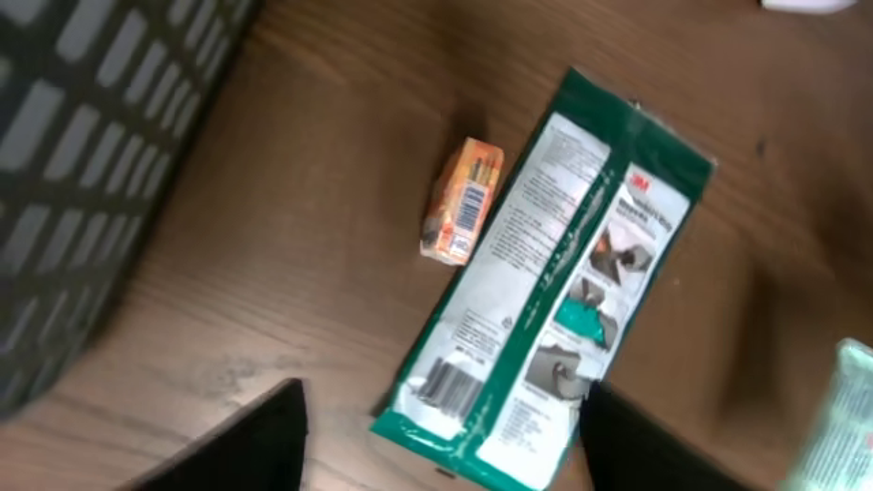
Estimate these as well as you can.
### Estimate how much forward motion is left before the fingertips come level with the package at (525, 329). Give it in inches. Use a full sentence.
Counting only the direction the gripper points, the package at (525, 329) is ahead of the jaw tips by 7.3 inches.

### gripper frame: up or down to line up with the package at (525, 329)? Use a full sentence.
For pointing at the package at (525, 329), the required vertical shift in the end effector's frame is down.

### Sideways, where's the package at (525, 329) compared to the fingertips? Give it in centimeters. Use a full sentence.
With respect to the gripper tips, the lateral displacement of the package at (525, 329) is 6.2 centimeters to the right.

